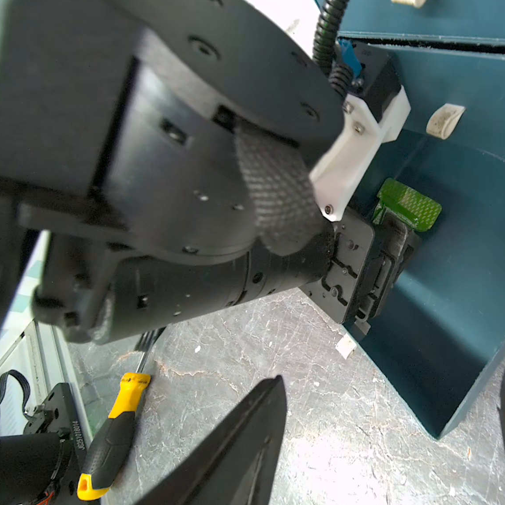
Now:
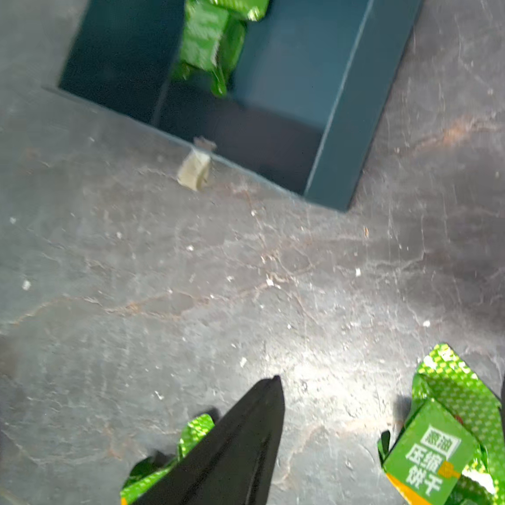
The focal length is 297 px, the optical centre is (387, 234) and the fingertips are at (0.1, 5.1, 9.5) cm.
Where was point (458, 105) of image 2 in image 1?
out of view
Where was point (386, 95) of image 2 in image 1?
out of view
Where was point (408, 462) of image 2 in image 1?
out of view
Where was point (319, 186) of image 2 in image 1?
[447, 424]
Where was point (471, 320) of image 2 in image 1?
out of view
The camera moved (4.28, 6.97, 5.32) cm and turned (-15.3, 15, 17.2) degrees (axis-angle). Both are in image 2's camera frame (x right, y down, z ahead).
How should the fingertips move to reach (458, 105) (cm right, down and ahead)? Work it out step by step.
Same point in image 1: out of view, so can't triangulate
Depth ≈ 18.9 cm
Right of the camera ≈ 4.5 cm
Down from the camera ≈ -7.7 cm
Offset = (right, down, depth) - fingertips = (4.5, -7.7, 18.9) - (0.1, 5.1, 9.5) = (4.4, -12.8, 9.4) cm
Is that point where the fingertips would close? no
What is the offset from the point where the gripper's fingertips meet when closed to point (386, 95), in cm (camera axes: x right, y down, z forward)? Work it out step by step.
Same point in image 1: out of view, so can't triangulate
Depth ≈ 19.0 cm
Right of the camera ≈ -0.1 cm
Down from the camera ≈ -8.3 cm
Offset = (right, down, depth) - fingertips = (-0.1, -8.3, 19.0) - (0.1, 5.1, 9.5) = (-0.2, -13.4, 9.5) cm
Is that point where the fingertips would close? no
